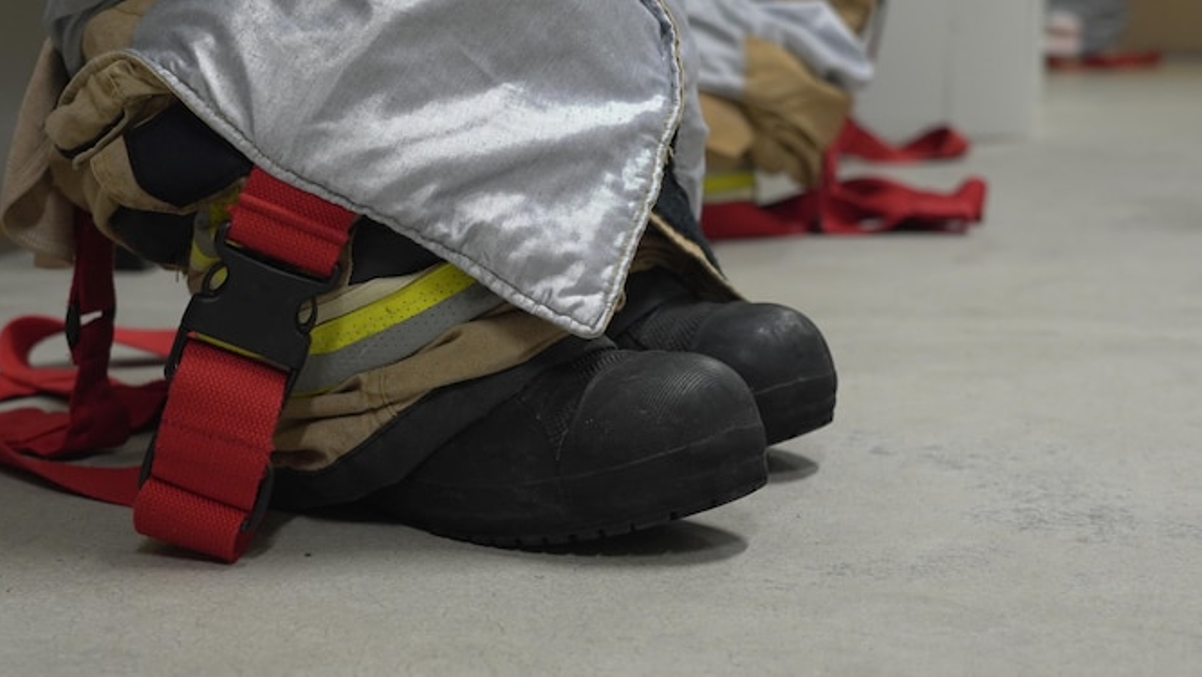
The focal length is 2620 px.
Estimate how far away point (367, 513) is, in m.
1.363
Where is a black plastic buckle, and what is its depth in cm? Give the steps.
Pixel: (255, 309)
Endpoints: (192, 300), (314, 316)
Size in pixels = √((314 − 192)² + (316 − 300)²) = 123 px
True size ≈ 6.0 cm
Depth = focal length × true size / size in pixels = 2620 × 6.0 / 123 = 127.8 cm
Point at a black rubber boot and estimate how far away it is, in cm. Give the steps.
Pixel: (591, 455)
Endpoints: (378, 506), (757, 412)
Size in pixels = √((757 − 378)² + (506 − 412)²) = 390 px
True size ≈ 18.9 cm
Depth = focal length × true size / size in pixels = 2620 × 18.9 / 390 = 127.0 cm
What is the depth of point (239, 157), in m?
1.309
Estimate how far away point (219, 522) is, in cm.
127.3
